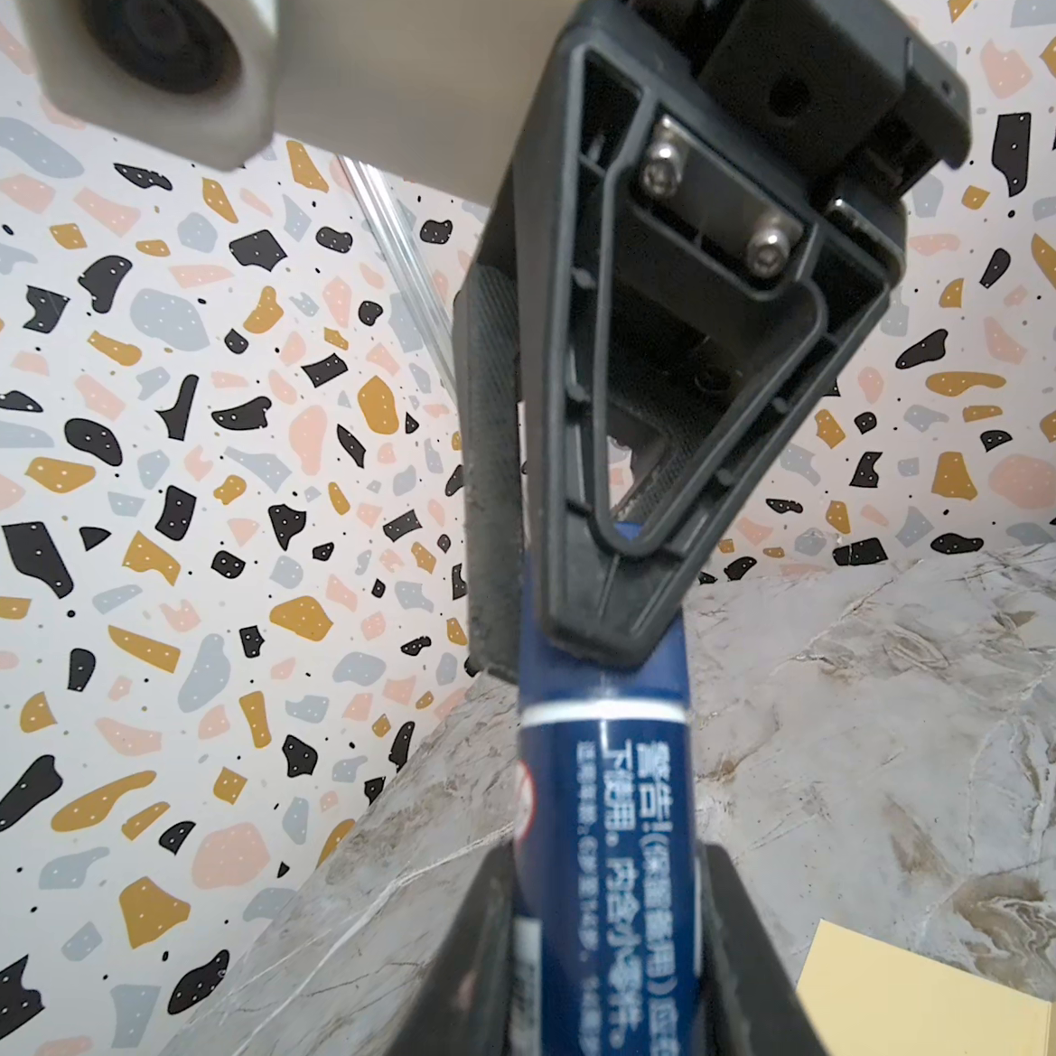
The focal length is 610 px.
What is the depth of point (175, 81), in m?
0.097
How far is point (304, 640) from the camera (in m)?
0.619
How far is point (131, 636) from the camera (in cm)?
50.2
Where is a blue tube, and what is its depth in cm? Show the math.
Position in the image: (606, 873)
Edges: (514, 831), (694, 835)
Span in pixels = √((694 − 514)² + (835 − 831)²) = 180 px
Actual span ≈ 2.3 cm
Distance = focal length × actual span ÷ span in pixels = 610 × 2.3 ÷ 180 = 7.8 cm
